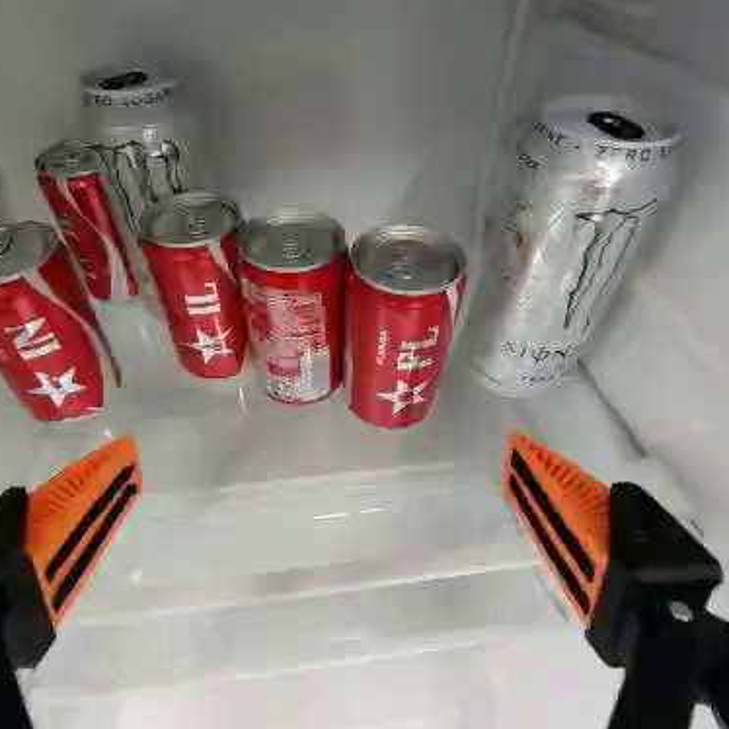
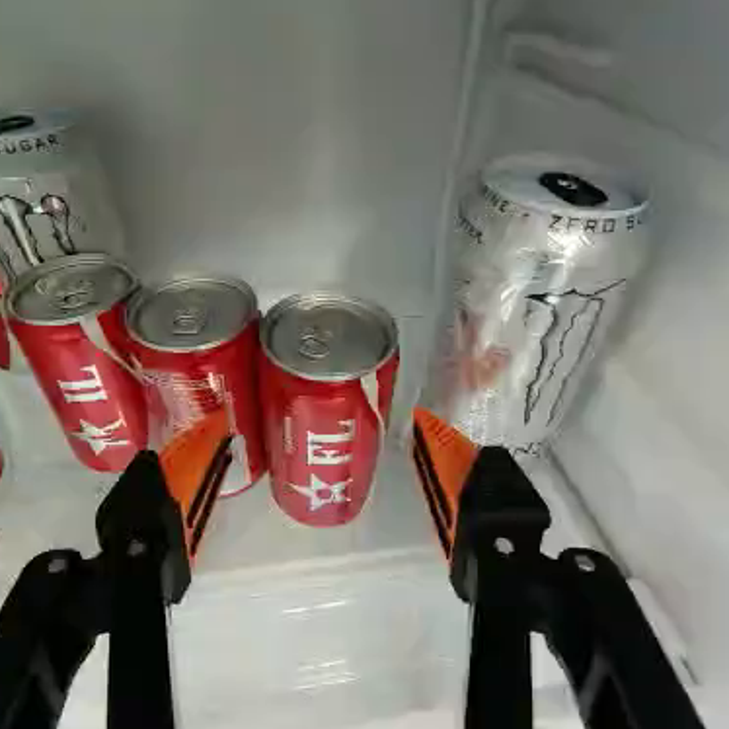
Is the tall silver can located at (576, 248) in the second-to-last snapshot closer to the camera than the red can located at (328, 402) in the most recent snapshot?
No
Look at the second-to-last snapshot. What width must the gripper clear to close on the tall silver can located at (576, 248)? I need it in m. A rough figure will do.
0.06
